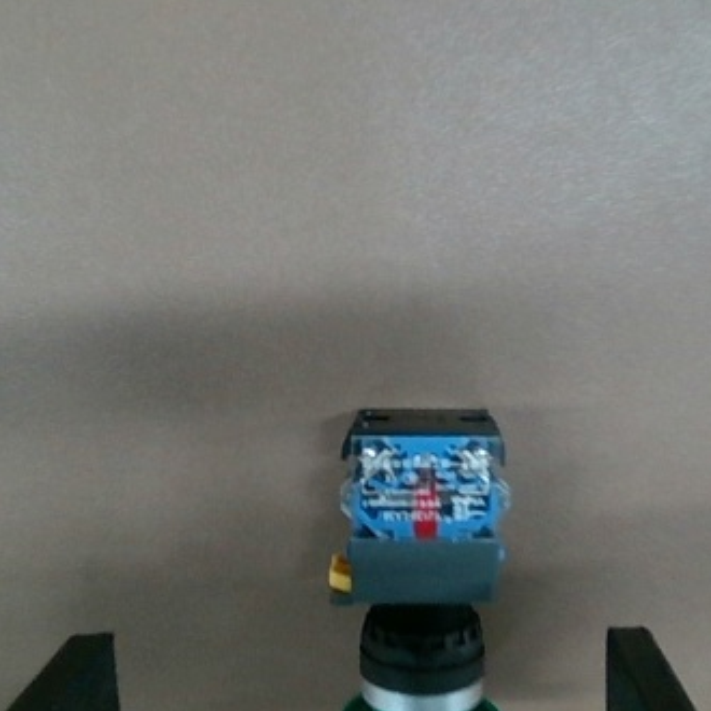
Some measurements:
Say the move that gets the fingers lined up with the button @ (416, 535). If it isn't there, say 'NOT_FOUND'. Right: 0.4 inches; up: 0.6 inches.
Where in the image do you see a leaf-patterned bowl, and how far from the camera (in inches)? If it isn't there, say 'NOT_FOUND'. NOT_FOUND
